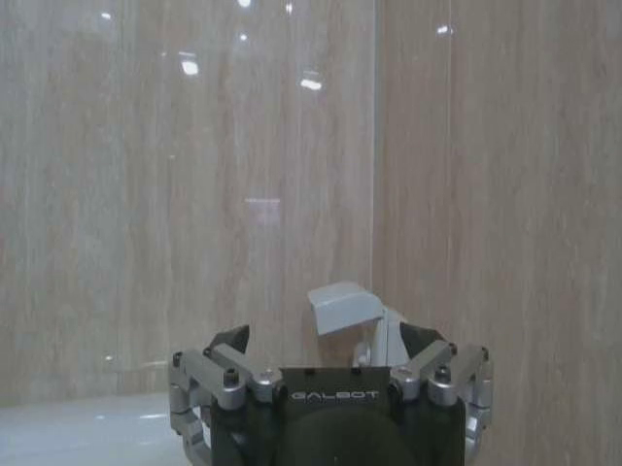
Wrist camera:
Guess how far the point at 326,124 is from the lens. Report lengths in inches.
Estimated at 21.5 in.
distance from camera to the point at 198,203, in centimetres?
Maybe 49.3 cm.
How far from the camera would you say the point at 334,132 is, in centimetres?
Looks like 54.8 cm.
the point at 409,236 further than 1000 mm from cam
no
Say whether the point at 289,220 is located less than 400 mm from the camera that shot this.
no
